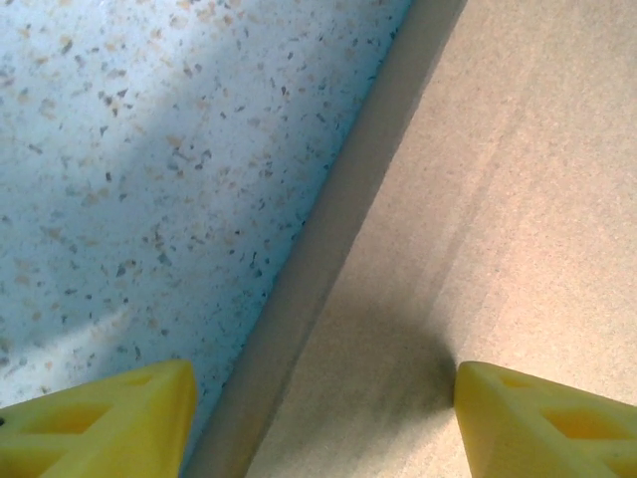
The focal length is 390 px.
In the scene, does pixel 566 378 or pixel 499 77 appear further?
pixel 566 378

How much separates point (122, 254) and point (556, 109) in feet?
0.397

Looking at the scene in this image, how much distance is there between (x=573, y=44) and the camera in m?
0.095

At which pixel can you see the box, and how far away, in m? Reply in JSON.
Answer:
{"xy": [498, 200], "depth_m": 0.091}

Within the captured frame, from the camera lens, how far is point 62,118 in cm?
9.8

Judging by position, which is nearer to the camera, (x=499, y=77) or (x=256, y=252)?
(x=499, y=77)

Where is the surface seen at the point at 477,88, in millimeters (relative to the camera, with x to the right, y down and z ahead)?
(35, -33, 86)

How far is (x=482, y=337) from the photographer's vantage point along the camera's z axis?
3.76 inches

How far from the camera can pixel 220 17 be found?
10.9cm

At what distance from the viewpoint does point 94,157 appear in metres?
0.102

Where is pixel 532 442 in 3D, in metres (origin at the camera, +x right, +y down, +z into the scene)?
(0.034, 0.032, 0.060)

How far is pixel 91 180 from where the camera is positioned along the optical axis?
4.06 inches

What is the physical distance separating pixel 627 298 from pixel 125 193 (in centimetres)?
15.1

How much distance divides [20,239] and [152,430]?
0.209 ft

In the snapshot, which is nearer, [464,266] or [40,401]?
[40,401]

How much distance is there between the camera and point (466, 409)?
0.086 m

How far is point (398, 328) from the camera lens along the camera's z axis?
0.085 metres

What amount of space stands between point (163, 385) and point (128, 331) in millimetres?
43
